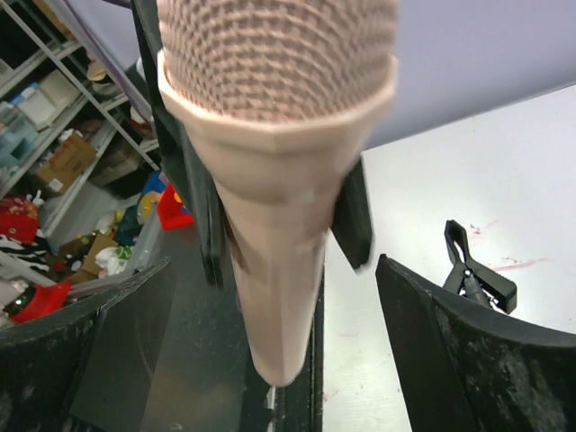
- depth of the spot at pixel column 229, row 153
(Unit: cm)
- 7.0 centimeters
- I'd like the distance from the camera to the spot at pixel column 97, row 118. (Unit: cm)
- 242.3 centimeters
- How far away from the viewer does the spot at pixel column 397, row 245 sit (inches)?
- 26.1 inches
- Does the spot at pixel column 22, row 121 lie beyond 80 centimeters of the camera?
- yep
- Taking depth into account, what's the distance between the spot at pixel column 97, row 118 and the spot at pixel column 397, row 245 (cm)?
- 245.0 centimeters
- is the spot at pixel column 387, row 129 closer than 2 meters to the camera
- yep
